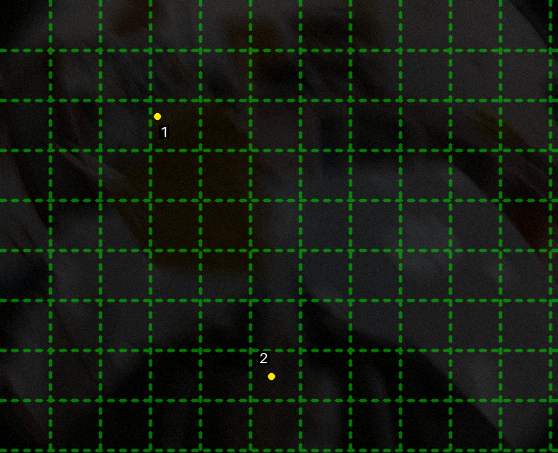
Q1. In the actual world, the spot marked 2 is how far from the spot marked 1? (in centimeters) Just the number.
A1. 148.4

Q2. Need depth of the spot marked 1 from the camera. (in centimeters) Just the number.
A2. 108.0

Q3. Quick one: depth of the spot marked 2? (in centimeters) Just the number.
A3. 14.2

